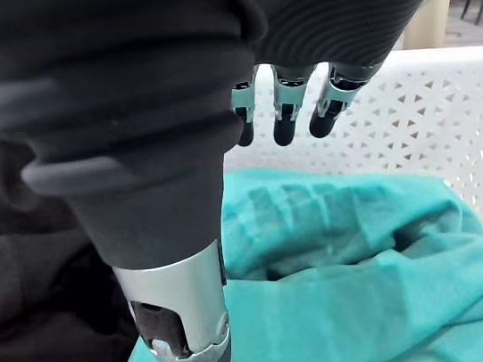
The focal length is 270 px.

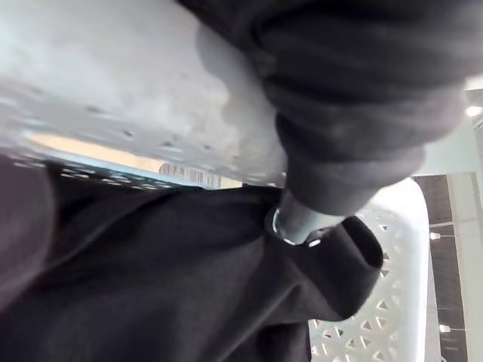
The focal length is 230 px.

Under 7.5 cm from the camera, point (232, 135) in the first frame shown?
Yep

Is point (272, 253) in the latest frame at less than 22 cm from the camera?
Yep

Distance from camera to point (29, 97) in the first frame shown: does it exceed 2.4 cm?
Yep

